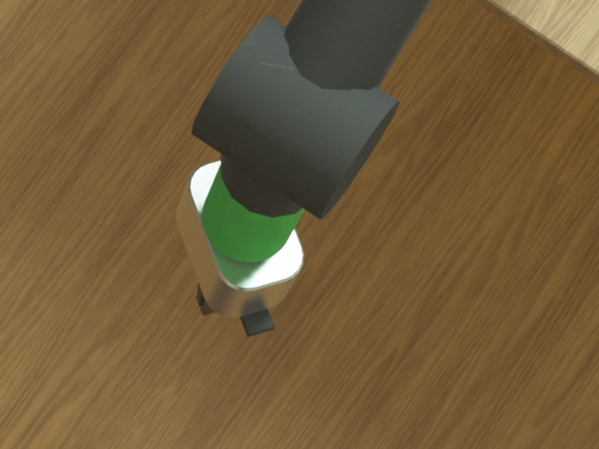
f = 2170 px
Give me the range from the camera to the spot at x=165, y=8. I need it in meters. 2.51
Can you tell how far the spot at x=240, y=331 is from the camera in meters? 2.45
How far is the spot at x=583, y=386 from where the picture was taken in meters? 2.44
Checking: how far is the spot at x=400, y=430 from my camera right now in meters? 2.44
Kindly provide the distance between the spot at x=583, y=386 and the spot at x=165, y=8. I need it in meters. 0.65
If you measured straight from the spot at x=252, y=168 to the spot at x=400, y=430 with a ruler, what would you get in meters? 1.33
